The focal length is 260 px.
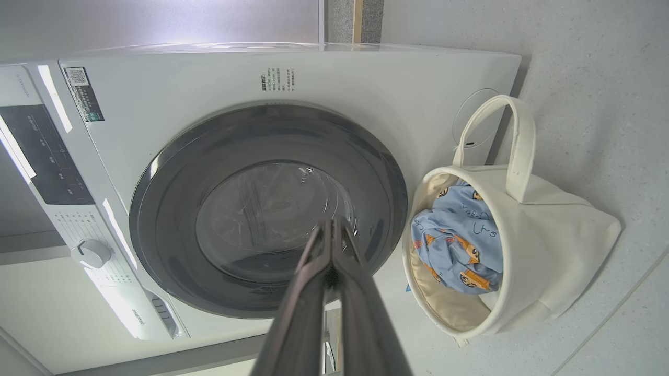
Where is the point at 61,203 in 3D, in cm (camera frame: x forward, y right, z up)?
(37.5, -40.7, -2.4)

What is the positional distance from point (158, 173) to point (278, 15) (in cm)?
93.8

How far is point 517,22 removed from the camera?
43.2cm

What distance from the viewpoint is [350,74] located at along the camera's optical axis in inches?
14.05

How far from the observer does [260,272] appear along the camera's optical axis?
0.53m

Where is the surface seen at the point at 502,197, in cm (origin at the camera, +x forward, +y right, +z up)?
(31.7, 21.4, -1.2)

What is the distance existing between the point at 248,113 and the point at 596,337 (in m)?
0.61

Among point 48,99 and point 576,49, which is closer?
point 48,99

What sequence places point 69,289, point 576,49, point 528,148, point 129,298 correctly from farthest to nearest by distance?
point 69,289 → point 129,298 → point 576,49 → point 528,148

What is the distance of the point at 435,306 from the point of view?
1.503 ft

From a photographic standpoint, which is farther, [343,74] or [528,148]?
[343,74]

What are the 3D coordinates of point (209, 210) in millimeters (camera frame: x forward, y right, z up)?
(421, -199, -38)

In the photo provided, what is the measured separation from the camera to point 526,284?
1.028 feet

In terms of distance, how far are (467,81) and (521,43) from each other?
0.464 ft

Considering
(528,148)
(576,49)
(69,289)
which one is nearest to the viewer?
(528,148)

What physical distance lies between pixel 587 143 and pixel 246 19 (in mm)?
1105

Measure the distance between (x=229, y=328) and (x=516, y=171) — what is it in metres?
0.64

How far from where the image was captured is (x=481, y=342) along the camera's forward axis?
1.994 ft

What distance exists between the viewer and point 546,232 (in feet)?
1.02

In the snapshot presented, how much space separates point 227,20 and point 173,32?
20.0 centimetres

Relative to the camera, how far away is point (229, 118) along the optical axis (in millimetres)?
311

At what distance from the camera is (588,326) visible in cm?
38.1

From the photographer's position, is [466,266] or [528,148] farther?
[466,266]
